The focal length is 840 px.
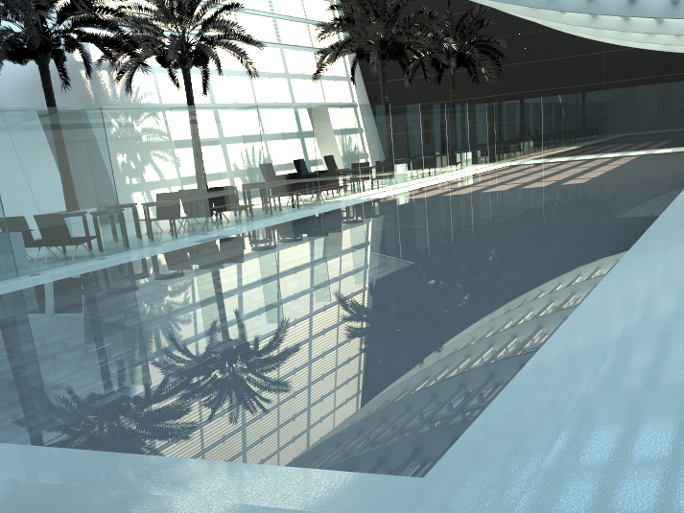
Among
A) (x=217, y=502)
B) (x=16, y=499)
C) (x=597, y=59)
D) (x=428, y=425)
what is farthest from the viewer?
(x=597, y=59)

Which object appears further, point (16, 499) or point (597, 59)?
point (597, 59)

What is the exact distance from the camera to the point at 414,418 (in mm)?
5047

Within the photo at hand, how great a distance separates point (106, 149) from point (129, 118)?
3.21 ft

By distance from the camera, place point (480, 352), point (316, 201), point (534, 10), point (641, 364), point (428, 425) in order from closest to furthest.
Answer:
point (428, 425), point (641, 364), point (480, 352), point (316, 201), point (534, 10)

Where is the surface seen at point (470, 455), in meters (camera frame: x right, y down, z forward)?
(0.68, 1.04, 4.31)

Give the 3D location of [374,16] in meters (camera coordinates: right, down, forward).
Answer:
(1.12, -7.94, 30.91)

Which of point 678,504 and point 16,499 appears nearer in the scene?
point 678,504

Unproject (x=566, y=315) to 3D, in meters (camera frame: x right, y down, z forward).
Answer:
(2.00, 0.52, 7.48)

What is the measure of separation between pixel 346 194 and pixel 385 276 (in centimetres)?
1540

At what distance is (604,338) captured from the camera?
21.1 feet

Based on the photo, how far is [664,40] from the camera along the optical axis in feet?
105

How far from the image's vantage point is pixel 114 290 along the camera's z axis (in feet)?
39.2

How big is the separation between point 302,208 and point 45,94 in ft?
22.5

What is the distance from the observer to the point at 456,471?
13.5 feet

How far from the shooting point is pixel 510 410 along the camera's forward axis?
4.99m

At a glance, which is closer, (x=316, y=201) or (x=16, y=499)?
(x=16, y=499)

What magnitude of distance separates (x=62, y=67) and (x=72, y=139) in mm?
8359

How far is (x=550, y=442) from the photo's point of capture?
4346 millimetres

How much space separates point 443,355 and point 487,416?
1597 millimetres

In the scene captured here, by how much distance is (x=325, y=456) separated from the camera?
4533mm

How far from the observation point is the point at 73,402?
20.4 feet

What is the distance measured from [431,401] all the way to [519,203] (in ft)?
47.0
